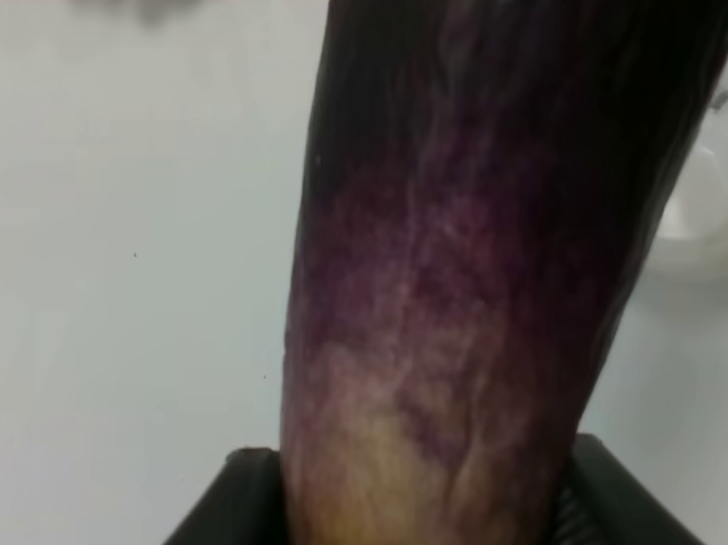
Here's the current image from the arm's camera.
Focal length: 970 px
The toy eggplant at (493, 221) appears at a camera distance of 8.2cm.
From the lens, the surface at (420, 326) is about 8.6cm away.
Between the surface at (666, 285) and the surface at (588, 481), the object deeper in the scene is the surface at (666, 285).
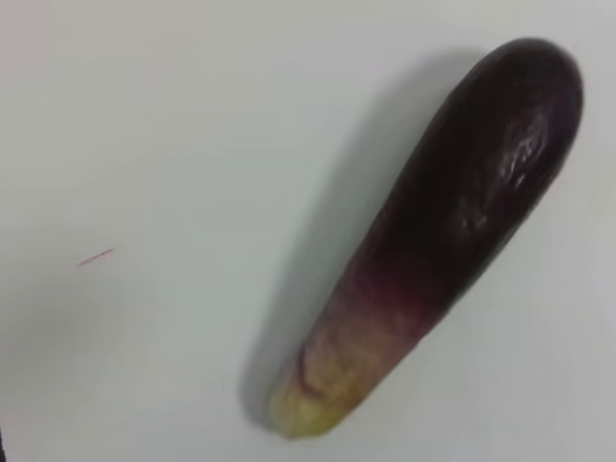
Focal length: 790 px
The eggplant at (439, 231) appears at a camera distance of 25.0cm.
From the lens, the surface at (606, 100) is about 29.2cm away.
